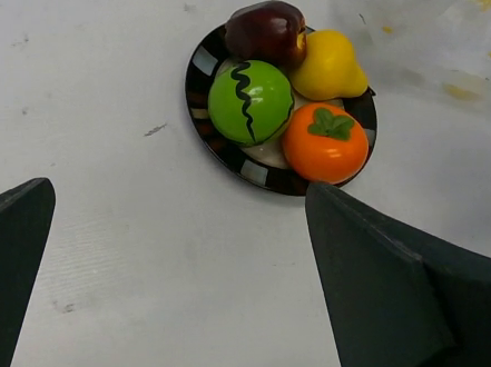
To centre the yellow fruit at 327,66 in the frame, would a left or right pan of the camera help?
Right.
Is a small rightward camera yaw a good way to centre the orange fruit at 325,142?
Yes.
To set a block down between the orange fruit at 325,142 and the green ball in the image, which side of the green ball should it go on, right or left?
Right.
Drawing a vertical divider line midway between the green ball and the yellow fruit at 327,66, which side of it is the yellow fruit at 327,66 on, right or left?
Right.
